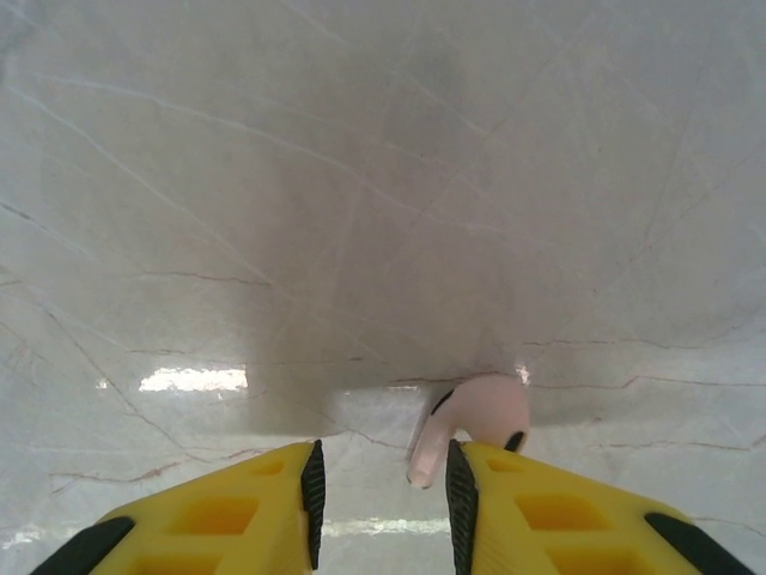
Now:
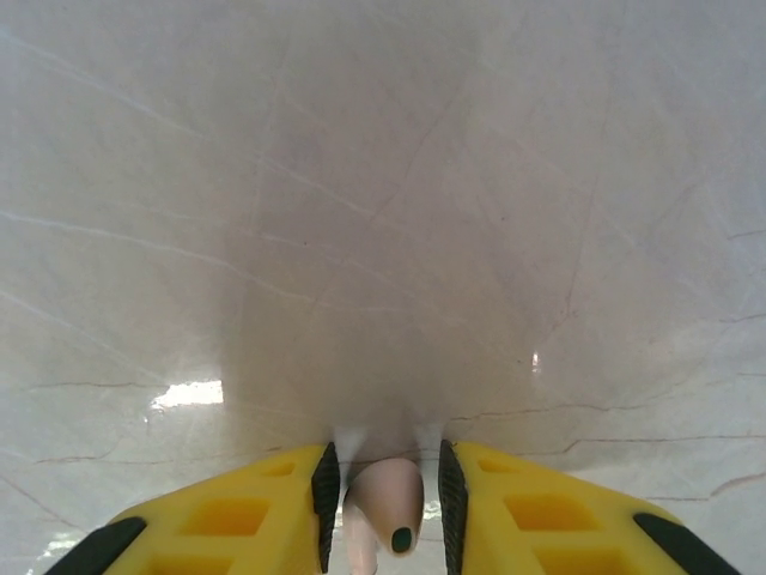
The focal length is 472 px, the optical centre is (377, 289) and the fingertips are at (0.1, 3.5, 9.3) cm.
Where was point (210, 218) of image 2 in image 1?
[340, 123]
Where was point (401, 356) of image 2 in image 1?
[489, 275]
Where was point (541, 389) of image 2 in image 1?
[611, 321]
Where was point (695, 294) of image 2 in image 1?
[761, 240]
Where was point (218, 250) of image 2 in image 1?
[341, 154]
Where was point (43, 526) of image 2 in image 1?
[122, 420]
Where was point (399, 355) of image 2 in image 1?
[487, 273]
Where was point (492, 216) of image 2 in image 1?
[590, 146]
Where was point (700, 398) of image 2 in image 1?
[753, 344]
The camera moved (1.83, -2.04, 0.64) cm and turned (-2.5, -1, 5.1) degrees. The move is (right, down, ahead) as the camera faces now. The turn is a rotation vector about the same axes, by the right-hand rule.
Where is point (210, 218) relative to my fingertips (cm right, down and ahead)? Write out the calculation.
Same point in image 1: (340, 123)
Lens distortion: small
With the camera's turn undone = (340, 123) rotated by (2.5, 1, -5.1) degrees = (332, 103)
Shift in x = 332 - 210 = 122 px
Pixels from centre = 332 - 377 = -45 px
Depth = (focal length * move right - pixels from centre * move ahead) / shift = (472 * 1.83 - (-45) * 0.64) / 122 = (863.76 - (-28.8)) / 122 = 892.56 / 122 = 7.3 cm
Right of the camera = (x - centre x) * depth / focal length = (210 - 377) * 7.3 / 472 = -2.6 cm
Down from the camera = (y - centre y) * depth / focal length = (218 - 289) * 7.3 / 472 = -1.1 cm
Offset = (right, down, depth) - fingertips = (-2.6, -1.1, 7.3) - (0.1, 3.5, 9.3) = (-2.7, -4.6, -2.0) cm
Between the fingers? no
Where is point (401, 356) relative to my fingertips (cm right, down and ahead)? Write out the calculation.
Same point in image 1: (489, 275)
Lens distortion: small
With the camera's turn undone = (489, 275) rotated by (2.5, 1, -5.1) degrees = (495, 244)
Shift in y = 244 - 356 = -112 px
Pixels from centre = 244 - 289 = -45 px
Depth = (focal length * move down - pixels from centre * move ahead) / shift = (472 * (-2.04) - (-45) * 0.64) / (-112) = (-962.88 - (-28.8)) / (-112) = -934.08 / (-112) = 8.3 cm
Right of the camera = (x - centre x) * depth / focal length = (401 - 377) * 8.3 / 472 = 0.4 cm
Down from the camera = (y - centre y) * depth / focal length = (356 - 289) * 8.3 / 472 = 1.2 cm
Offset = (right, down, depth) - fingertips = (0.4, 1.2, 8.3) - (0.1, 3.5, 9.3) = (0.3, -2.3, -1.0) cm
Between the fingers? no
